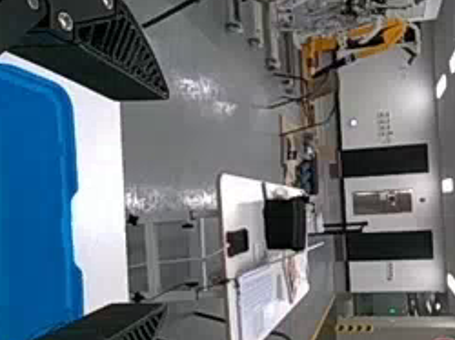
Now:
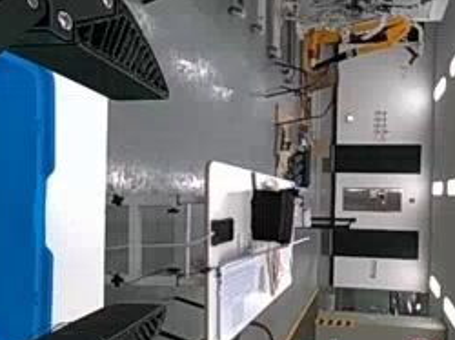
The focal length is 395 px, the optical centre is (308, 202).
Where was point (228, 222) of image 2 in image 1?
[242, 233]
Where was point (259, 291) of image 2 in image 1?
[277, 300]
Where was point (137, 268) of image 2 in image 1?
[156, 285]
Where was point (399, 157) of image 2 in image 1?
[406, 157]
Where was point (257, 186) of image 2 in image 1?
[268, 195]
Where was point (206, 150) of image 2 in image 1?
[215, 165]
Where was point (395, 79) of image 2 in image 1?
[396, 80]
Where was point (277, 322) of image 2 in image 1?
[297, 330]
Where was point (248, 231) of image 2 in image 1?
[262, 241]
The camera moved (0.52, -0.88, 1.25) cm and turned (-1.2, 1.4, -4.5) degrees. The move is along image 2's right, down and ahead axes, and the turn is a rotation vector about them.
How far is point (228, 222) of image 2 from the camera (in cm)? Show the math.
Same point in image 1: (242, 233)
Lens distortion: small
Without the rotation = (242, 233) rotated by (1.2, -1.4, 4.5) degrees = (230, 219)
Disparity in y = 219 - 222 = -3 px, too small to triangulate
Depth ≈ 128.5 cm
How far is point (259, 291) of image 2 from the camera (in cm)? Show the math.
Same point in image 1: (277, 300)
Lens distortion: small
Without the rotation = (277, 300) rotated by (1.2, -1.4, 4.5) degrees = (260, 288)
Disparity in y = 288 - 291 = -3 px, too small to triangulate
Depth ≈ 165.0 cm
